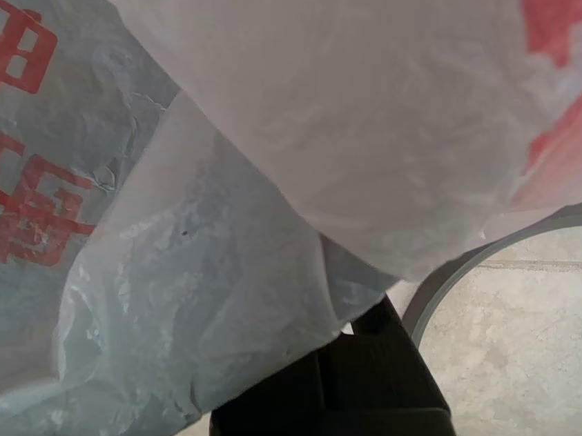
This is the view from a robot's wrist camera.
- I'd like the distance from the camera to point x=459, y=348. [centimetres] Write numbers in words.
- thirty-six centimetres
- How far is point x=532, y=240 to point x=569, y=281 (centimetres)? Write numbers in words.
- five centimetres
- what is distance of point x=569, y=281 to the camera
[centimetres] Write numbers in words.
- thirty-four centimetres
